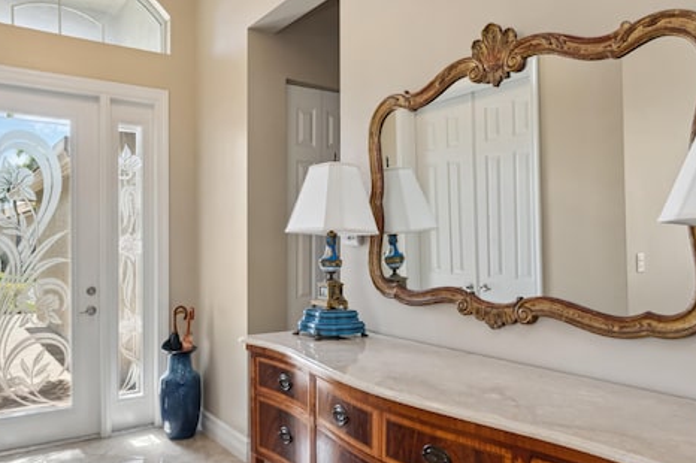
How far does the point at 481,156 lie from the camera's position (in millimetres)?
1883

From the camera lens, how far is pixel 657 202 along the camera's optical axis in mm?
1412

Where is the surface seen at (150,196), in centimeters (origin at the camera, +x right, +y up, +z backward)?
(-135, 24, -354)

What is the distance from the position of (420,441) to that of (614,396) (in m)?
0.47

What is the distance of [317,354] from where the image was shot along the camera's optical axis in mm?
1795

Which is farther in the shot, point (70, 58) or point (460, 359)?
point (70, 58)

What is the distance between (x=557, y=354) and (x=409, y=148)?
948 millimetres

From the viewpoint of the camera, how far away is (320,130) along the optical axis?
3495mm

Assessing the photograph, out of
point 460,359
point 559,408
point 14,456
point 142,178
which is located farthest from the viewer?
point 142,178

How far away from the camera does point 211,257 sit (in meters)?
3.50

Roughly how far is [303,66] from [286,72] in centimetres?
16

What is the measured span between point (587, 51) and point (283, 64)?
2.08 m

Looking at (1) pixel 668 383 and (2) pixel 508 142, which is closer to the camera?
(1) pixel 668 383

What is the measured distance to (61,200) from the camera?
3241 mm

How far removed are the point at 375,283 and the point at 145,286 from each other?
77.2 inches

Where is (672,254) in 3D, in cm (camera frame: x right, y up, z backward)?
(79, -6, -139)

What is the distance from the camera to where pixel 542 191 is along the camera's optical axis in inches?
66.1

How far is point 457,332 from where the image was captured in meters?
1.90

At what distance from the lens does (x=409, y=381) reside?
1453mm

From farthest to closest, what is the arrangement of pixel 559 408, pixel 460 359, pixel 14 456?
pixel 14 456, pixel 460 359, pixel 559 408

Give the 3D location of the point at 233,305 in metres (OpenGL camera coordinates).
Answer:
(-0.70, -0.45, -3.23)

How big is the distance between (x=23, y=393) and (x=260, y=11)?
2.69 meters
